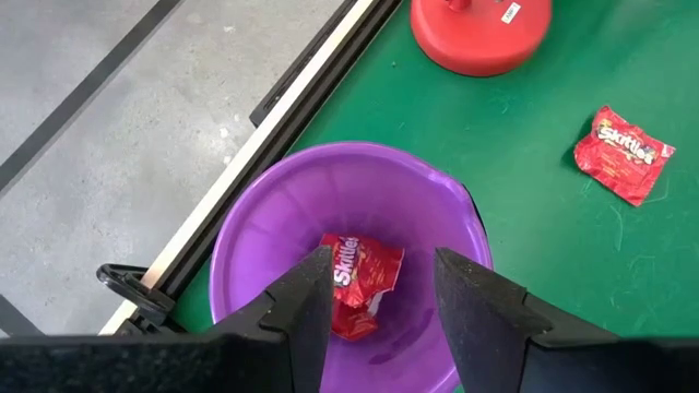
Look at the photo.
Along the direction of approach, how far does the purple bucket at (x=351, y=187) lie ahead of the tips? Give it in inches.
6.1in
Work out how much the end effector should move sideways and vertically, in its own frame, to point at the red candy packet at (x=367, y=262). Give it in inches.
right: 0.1in / down: 3.8in
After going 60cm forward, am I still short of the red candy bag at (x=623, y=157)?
nope
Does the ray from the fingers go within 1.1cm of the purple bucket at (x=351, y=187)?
nope
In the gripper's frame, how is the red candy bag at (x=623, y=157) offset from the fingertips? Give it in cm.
right: 25.6cm / down: 2.4cm / forward: 24.4cm
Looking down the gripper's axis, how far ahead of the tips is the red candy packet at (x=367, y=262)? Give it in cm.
16.6cm
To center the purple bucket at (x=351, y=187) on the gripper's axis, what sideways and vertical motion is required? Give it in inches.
left: 0.5in / down: 1.0in
